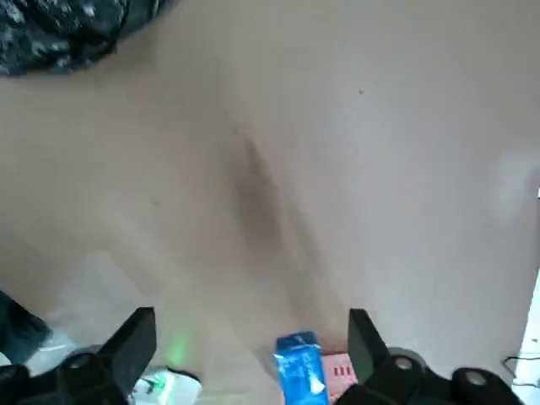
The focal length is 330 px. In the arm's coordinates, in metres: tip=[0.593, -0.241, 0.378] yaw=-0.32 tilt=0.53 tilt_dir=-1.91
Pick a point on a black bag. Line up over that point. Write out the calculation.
Black bag: pixel (51, 35)
Going straight down, the gripper lands at: (271, 78)
Offset right in the picture ≈ -0.269 m
Offset up in the picture ≈ 0.065 m
Picture right, in the arm's axes = (cos(yaw), sin(yaw)) = (cos(-0.32), sin(-0.32)) = (0.949, -0.315)
Picture up, in the arm's axes = (-sin(yaw), cos(yaw)) = (0.315, 0.949)
Move = offset right * picture right + offset up * picture up = -0.269 * (0.949, -0.315) + 0.065 * (0.315, 0.949) = (-0.235, 0.146) m
Target = tip + move = (0.593, -0.241) + (-0.235, 0.146) = (0.358, -0.095) m
Length of the move = sqrt((-0.235)^2 + 0.146^2) = 0.277 m
Lined up to begin with (within 0.02 m)? 0.277 >= 0.02, so no
